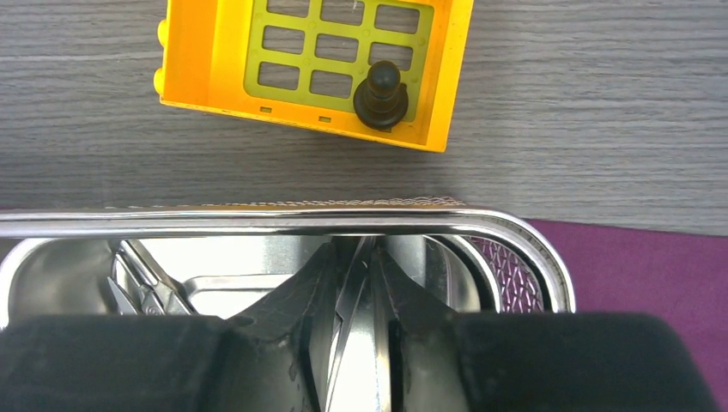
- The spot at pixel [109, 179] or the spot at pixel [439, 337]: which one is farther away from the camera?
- The spot at pixel [109, 179].
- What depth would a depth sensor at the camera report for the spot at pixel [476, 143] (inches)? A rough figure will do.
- Roughly 6 in.
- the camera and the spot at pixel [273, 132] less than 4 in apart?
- No.
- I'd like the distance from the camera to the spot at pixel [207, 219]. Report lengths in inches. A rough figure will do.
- Roughly 4 in.
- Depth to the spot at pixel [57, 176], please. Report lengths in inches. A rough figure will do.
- Roughly 6 in.
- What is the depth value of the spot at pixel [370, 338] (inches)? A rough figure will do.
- Roughly 6 in.
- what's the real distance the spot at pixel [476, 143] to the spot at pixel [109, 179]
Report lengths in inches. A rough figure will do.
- Roughly 6 in.
